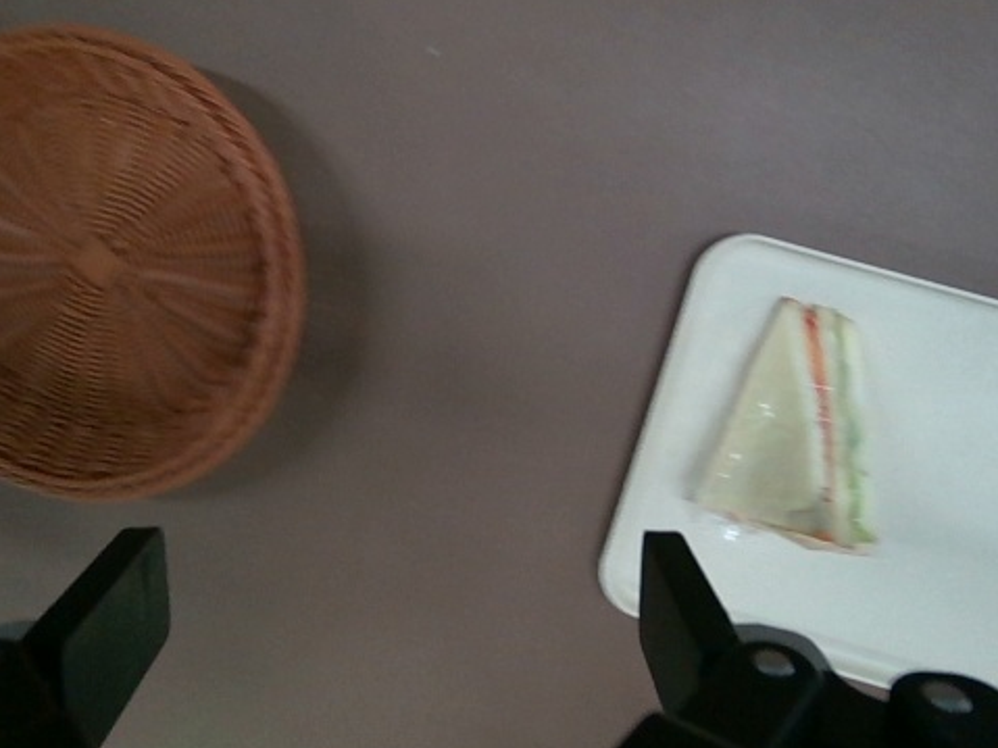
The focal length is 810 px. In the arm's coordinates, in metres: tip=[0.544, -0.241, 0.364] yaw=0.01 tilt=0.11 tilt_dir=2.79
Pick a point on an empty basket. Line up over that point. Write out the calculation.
Empty basket: pixel (76, 255)
Where the gripper would land: (505, 291)
Error right in the picture ≈ -0.283 m
Error up in the picture ≈ 0.026 m
Picture right, in the arm's axes = (cos(yaw), sin(yaw)) = (cos(0.01), sin(0.01)) = (1.000, 0.010)
Picture up, in the arm's axes = (-sin(yaw), cos(yaw)) = (-0.010, 1.000)
Move = error right × picture right + error up × picture up = -0.283 × (1.000, 0.010) + 0.026 × (-0.010, 1.000) = (-0.283, 0.023) m
Target = tip + move = (0.544, -0.241) + (-0.283, 0.023) = (0.261, -0.218) m
Length of the move = √((-0.283)² + 0.023²) = 0.284 m
Lined up before moving (within 0.02 m)? 0.284 ≥ 0.02, so no
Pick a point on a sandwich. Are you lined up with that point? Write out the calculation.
Sandwich: pixel (796, 430)
Where the gripper would land: (505, 291)
Error right in the picture ≈ 0.184 m
Error up in the picture ≈ -0.088 m
Picture right, in the arm's axes = (cos(yaw), sin(yaw)) = (cos(0.01), sin(0.01)) = (1.000, 0.010)
Picture up, in the arm's axes = (-sin(yaw), cos(yaw)) = (-0.010, 1.000)
Move = error right × picture right + error up × picture up = 0.184 × (1.000, 0.010) + (-0.088) × (-0.010, 1.000) = (0.185, -0.086) m
Target = tip + move = (0.544, -0.241) + (0.185, -0.086) = (0.729, -0.327) m
Length of the move = √(0.185² + (-0.086)²) = 0.204 m
Lined up (within 0.02 m)? 0.204 ≥ 0.02, so no
